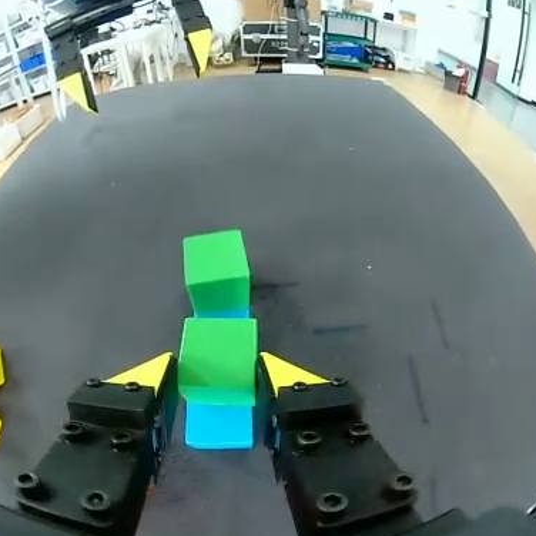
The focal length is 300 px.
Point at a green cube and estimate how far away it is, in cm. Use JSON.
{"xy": [215, 268], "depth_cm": 14.0}
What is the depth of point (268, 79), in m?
0.50
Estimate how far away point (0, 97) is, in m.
3.22
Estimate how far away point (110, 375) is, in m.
0.16
